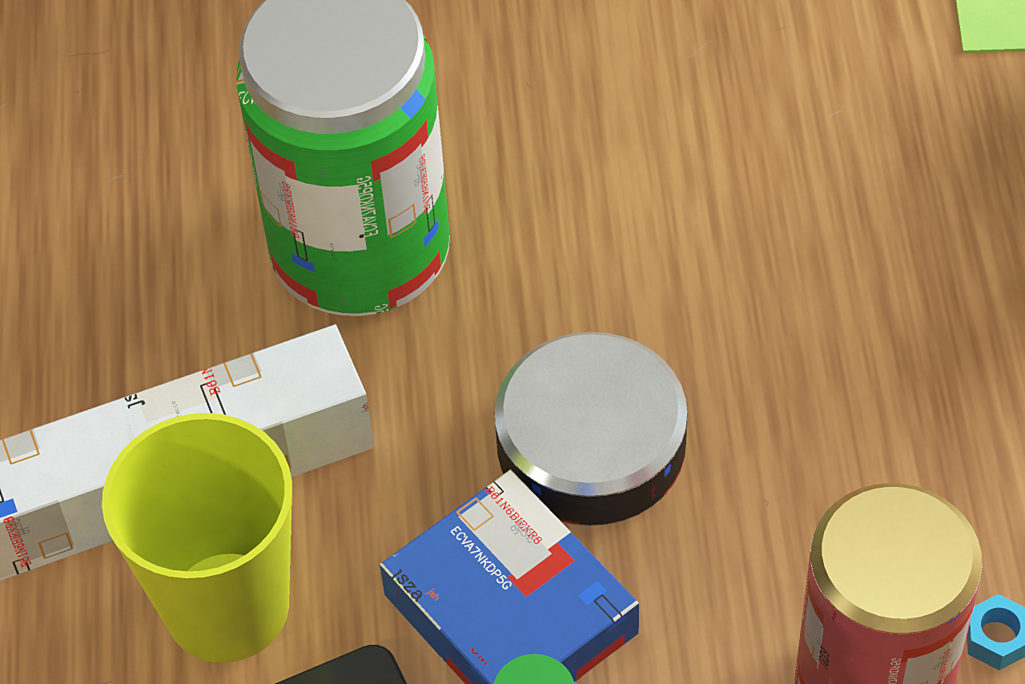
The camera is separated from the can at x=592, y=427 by 116.2cm.
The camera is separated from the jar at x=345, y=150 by 112.9cm.
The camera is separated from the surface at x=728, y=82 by 131.0cm.
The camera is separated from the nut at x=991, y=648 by 112.0cm.
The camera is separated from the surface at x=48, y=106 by 131.6cm.
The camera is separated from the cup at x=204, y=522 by 114.9cm.
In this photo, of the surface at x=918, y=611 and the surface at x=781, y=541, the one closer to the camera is the surface at x=918, y=611.
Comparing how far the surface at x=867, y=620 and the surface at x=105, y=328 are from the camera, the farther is the surface at x=105, y=328.
